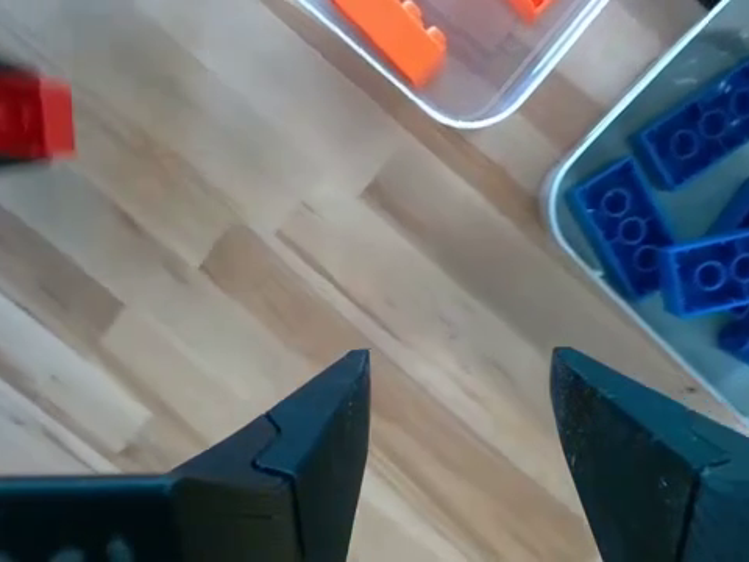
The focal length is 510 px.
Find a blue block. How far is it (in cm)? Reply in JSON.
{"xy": [743, 103], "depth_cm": 24.2}
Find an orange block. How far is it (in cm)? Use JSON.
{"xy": [411, 44], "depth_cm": 22.7}
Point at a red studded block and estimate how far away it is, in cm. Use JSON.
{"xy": [22, 102], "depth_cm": 22.2}
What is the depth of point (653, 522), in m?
0.07
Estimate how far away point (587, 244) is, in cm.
26.9
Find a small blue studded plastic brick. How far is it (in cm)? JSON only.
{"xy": [740, 267], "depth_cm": 23.1}
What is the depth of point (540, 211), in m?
0.27
